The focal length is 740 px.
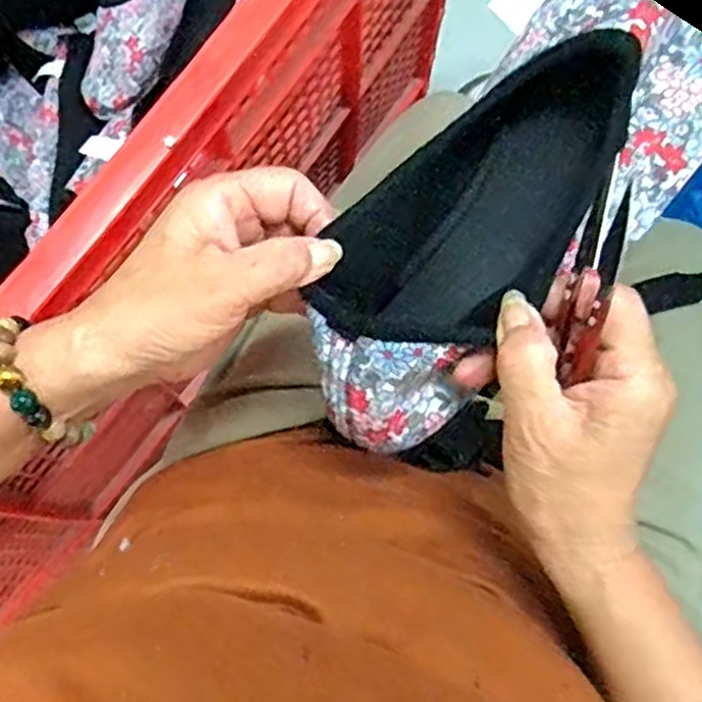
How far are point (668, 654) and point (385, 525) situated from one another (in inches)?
5.08

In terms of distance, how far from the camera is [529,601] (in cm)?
33.2

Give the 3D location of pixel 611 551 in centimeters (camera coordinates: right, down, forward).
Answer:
(9.9, 7.6, 28.2)

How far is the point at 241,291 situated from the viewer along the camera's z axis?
0.284 m

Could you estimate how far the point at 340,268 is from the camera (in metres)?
0.311

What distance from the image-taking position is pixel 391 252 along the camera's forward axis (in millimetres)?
313

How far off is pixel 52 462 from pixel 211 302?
35.1cm

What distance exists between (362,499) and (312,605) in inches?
4.73

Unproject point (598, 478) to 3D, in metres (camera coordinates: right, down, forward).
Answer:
(0.091, 0.047, 0.271)

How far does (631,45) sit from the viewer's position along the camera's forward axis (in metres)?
0.287

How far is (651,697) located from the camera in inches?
10.85

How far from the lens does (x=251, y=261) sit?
0.283 metres

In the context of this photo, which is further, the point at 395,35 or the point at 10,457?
the point at 395,35

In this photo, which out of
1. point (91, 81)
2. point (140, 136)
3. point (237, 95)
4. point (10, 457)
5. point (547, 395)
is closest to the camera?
point (547, 395)

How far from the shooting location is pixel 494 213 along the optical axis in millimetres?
309

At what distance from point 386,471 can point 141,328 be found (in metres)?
0.174

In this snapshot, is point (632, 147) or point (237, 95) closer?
point (632, 147)

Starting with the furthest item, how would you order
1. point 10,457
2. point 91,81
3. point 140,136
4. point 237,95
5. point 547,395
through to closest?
point 91,81 > point 237,95 > point 140,136 > point 10,457 > point 547,395

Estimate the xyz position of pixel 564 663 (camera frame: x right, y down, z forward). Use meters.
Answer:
(0.084, 0.123, 0.291)

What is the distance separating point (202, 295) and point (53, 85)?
0.518 m

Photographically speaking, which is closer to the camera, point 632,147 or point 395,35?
point 632,147

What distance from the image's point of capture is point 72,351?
0.287 meters

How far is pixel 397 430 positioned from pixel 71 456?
1.168 ft
